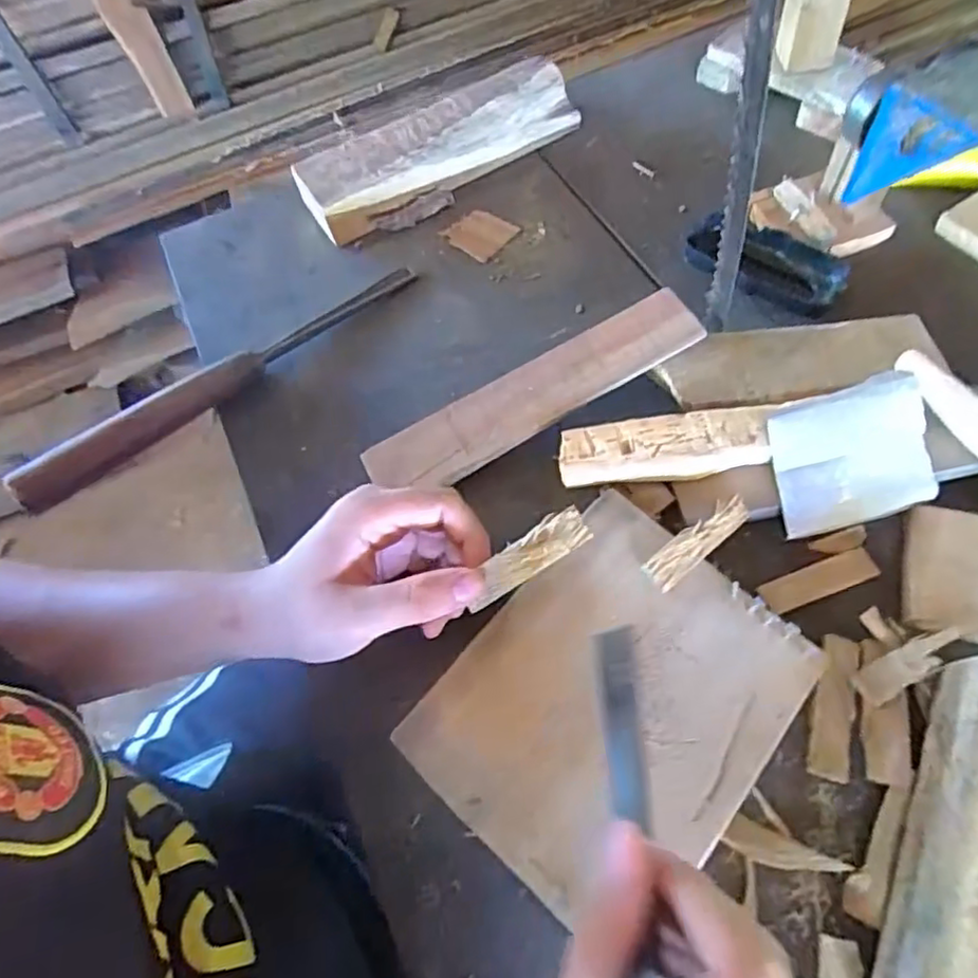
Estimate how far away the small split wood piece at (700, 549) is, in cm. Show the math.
Opposite edges: (651, 582), (743, 501)
True size ≈ 6.7 cm
Size in the image = sqrt((743 - 651)^2 + (582 - 501)^2) = 123 px
Focal length ≈ 680 px
Depth = focal length * true size / size in the image = 680 * 6.7 / 123 = 37.0 cm
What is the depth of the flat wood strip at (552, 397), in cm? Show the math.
Opposite edges: (379, 484), (691, 311)
True size ≈ 23.0 cm
Size in the image = sqrt((691 - 379)^2 + (484 - 311)^2) = 357 px
Depth = focal length * true size / size in the image = 680 * 23.0 / 357 = 43.8 cm
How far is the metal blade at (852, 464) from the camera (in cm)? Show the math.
Opposite edges: (770, 466), (927, 425)
True size ≈ 9.3 cm
Size in the image = sqrt((927 - 770)^2 + (466 - 425)^2) = 162 px
Depth = focal length * true size / size in the image = 680 * 9.3 / 162 = 39.0 cm
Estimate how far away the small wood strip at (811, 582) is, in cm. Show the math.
Opposite edges: (764, 603), (873, 559)
True size ≈ 6.5 cm
Size in the image = sqrt((873 - 764)^2 + (603 - 559)^2) = 118 px
Depth = focal length * true size / size in the image = 680 * 6.5 / 118 = 37.5 cm
